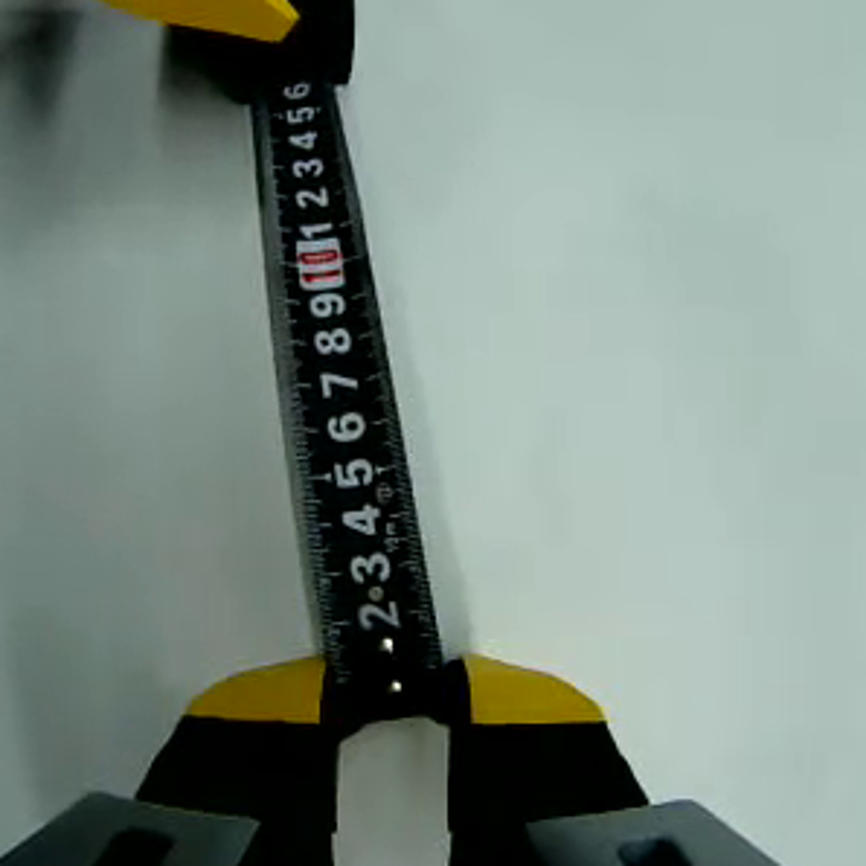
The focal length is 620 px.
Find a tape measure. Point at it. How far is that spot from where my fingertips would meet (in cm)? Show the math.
Where the fingertips would meet: at (409, 638), depth ≈ 12.5 cm
Tape measure: at (367, 571), depth ≈ 11.0 cm
Ahead = object depth - fingertip depth = 11.0 - 12.5 = -1.5 cm
Right of the fingertips ≈ -0.8 cm
Down from the fingertips ≈ -2.2 cm
Total distance = sqrt(ahead^2 + right^2 + down^2) = sqrt((-1.5)^2 + (-0.8)^2 + (-2.2)^2) = 2.8 cm
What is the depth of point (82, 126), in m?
0.175
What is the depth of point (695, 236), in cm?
15.2
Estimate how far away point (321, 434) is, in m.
0.120
